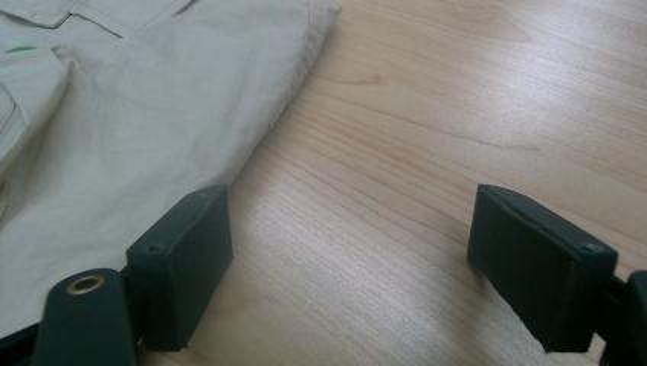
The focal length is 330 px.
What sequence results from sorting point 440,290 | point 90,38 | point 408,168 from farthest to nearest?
point 90,38 → point 408,168 → point 440,290

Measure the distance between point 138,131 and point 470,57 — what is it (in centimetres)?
13.9

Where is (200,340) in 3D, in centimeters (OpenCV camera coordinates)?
(-3.3, 4.3, 9.0)

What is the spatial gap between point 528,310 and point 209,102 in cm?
10.7

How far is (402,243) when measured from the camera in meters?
0.10

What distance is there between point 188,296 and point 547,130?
5.33 inches

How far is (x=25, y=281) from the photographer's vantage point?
9.5 centimetres

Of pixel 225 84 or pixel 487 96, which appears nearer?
pixel 225 84

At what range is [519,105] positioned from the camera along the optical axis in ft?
0.44

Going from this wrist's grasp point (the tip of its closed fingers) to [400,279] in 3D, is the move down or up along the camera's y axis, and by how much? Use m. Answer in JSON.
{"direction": "down", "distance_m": 0.022}

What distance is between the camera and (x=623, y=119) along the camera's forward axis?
0.423 feet

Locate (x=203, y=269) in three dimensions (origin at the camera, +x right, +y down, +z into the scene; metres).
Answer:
(-0.025, 0.018, 0.070)

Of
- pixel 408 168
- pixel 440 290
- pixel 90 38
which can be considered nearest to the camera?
pixel 440 290

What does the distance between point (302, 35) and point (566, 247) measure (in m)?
0.11

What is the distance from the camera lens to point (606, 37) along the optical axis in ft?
0.51

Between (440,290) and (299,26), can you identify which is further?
(299,26)

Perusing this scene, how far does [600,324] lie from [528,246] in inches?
0.69

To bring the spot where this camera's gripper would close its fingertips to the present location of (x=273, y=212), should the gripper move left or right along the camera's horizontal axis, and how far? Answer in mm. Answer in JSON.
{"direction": "left", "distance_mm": 25}

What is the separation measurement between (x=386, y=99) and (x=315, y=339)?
0.303ft

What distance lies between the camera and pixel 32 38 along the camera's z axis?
0.472ft

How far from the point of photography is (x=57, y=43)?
144mm

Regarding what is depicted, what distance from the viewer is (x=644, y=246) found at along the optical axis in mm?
103

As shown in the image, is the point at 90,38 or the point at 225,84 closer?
the point at 225,84

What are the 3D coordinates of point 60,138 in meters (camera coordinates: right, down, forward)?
(-0.089, -0.015, 0.111)

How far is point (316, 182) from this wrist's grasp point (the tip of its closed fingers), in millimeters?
13

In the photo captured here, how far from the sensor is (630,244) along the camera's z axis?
10.4 cm

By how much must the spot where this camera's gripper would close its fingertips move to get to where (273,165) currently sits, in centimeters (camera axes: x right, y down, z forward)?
(-2.6, -1.3, 0.6)
